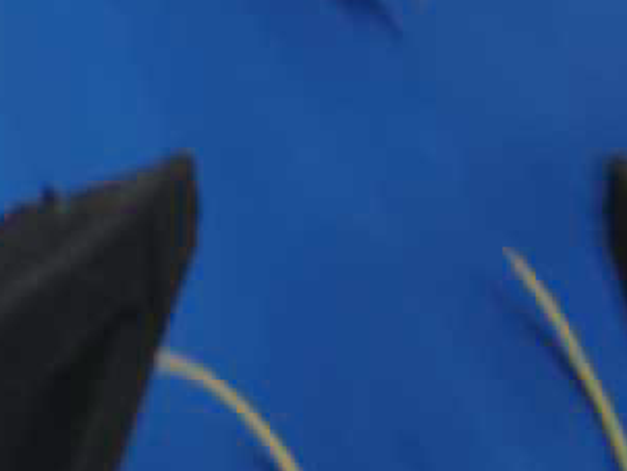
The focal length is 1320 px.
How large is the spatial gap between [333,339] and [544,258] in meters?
0.064

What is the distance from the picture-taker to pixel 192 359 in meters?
0.353

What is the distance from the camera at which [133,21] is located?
43.8 cm

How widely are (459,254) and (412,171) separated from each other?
3.3cm

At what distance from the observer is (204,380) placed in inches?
13.62

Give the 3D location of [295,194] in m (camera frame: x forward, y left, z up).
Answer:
(0.392, 0.005, 0.012)

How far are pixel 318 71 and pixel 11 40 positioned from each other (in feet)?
0.329

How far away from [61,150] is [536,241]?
14.5cm

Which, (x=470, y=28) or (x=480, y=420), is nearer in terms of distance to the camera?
(x=480, y=420)

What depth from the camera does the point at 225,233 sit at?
1.256ft

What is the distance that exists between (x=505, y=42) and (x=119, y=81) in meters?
0.124

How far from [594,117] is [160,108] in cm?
13.4

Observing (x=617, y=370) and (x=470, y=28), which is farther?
(x=470, y=28)

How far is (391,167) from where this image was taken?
1.297 ft

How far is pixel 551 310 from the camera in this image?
35.7cm

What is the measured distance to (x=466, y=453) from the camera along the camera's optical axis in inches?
13.10

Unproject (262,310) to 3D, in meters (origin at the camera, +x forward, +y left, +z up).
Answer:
(0.364, 0.014, -0.020)

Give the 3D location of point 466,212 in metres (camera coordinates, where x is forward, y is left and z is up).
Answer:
(0.382, -0.044, 0.007)

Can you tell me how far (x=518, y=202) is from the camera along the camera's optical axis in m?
0.382

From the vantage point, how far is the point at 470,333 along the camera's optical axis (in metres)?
0.357

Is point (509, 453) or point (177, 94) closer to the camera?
point (509, 453)
